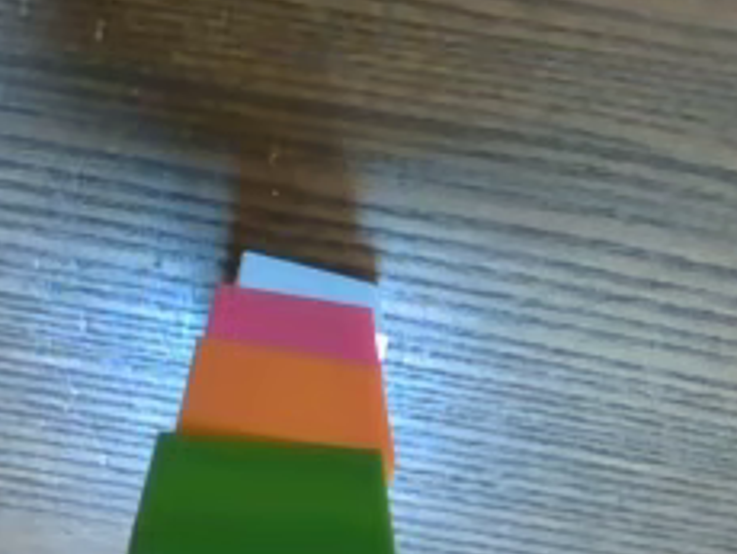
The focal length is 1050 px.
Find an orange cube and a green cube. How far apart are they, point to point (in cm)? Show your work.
Orange cube: pixel (286, 395), depth ~ 12.9 cm
Green cube: pixel (257, 507), depth ~ 10.7 cm
Difference in the image plane ~ 1.3 cm
Depth difference = 12.9 - 10.7 = 2.2 cm
Distance = sqrt(difference in the image plane**2 + depth difference**2) = sqrt(1.3**2 + 2.2**2) = 2.6 cm
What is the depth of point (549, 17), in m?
0.171
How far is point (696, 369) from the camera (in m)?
0.197
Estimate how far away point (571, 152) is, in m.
0.181
